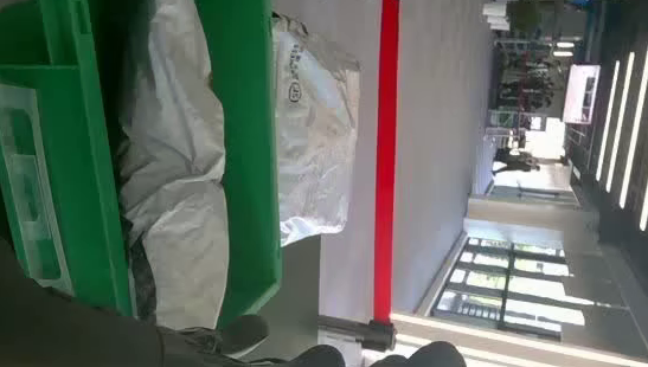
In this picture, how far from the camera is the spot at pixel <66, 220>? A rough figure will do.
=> Approximately 15 inches.
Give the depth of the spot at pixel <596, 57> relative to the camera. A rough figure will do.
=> Approximately 199 inches.
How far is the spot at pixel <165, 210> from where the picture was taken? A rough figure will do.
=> Approximately 15 inches.
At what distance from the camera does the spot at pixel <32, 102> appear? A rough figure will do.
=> Approximately 14 inches.
